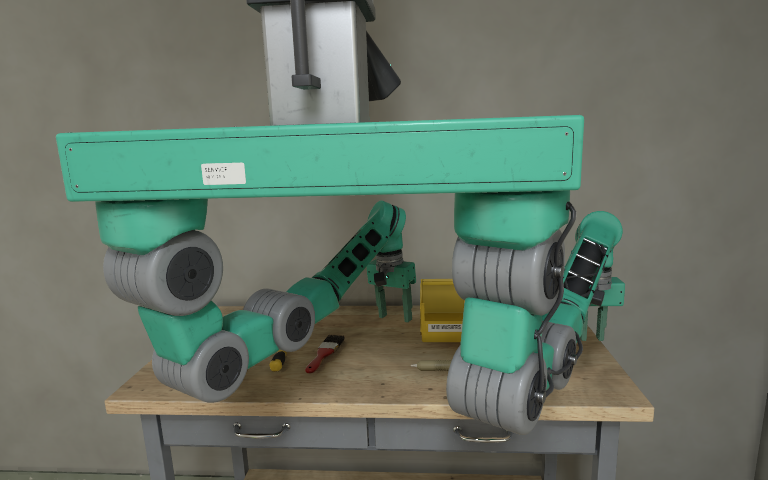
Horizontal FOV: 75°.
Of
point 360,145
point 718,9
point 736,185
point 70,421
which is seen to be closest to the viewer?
point 360,145

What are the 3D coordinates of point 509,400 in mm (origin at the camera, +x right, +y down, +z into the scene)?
(152, 194, 603)

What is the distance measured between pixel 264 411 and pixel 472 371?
728 mm

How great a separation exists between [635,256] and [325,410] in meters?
1.18

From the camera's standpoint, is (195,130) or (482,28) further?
(482,28)

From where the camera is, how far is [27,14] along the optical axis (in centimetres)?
167.7

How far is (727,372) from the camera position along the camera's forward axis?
177.2 centimetres

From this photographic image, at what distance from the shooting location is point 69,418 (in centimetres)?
203.5

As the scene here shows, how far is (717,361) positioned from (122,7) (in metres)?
2.37

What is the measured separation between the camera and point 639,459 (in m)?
1.88

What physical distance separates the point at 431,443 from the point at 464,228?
819mm

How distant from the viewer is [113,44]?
5.505 feet

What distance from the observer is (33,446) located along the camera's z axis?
2.08 meters

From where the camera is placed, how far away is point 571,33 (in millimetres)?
1560

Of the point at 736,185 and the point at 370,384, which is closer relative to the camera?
the point at 370,384

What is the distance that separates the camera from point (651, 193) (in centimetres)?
165.2

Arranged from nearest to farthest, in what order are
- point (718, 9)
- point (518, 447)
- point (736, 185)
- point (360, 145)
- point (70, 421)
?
point (360, 145) → point (518, 447) → point (718, 9) → point (736, 185) → point (70, 421)

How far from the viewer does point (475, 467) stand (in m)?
1.94

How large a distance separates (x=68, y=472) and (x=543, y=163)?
240.2 cm

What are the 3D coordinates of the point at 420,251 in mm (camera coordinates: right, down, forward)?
(129, 41, 1759)

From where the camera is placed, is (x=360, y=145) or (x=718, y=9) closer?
(x=360, y=145)

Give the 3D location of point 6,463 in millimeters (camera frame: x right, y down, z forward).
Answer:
(-1599, 947, 2112)

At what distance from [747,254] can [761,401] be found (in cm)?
55.9
